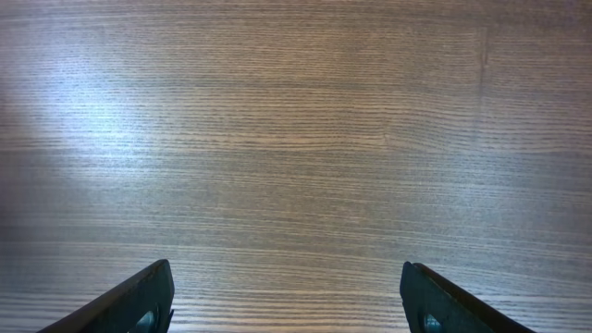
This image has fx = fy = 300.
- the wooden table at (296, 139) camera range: 0.248 m
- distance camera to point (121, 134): 0.250 m
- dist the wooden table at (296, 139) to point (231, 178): 0.063 m
